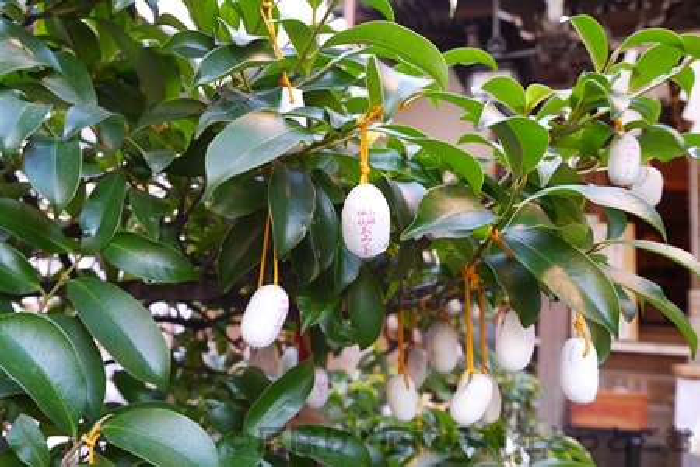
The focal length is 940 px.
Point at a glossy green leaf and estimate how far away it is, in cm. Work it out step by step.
Location: (610, 201)
Edges: (540, 190), (660, 217)
Size in pixels = √((660 - 540)² + (217 - 190)²) = 123 px
Real size ≈ 6.4 cm
Depth = focal length · real size / size in pixels = 940 · 6.4 / 123 = 48.9 cm
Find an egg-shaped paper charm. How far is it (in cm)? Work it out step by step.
Location: (366, 221)
Edges: (364, 184), (367, 259)
Size in pixels = √((367 - 364)² + (259 - 184)²) = 75 px
Real size ≈ 3.7 cm
Depth = focal length · real size / size in pixels = 940 · 3.7 / 75 = 46.4 cm
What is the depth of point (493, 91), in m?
0.584
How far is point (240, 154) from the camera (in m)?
0.435
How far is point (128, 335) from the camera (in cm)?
50.0
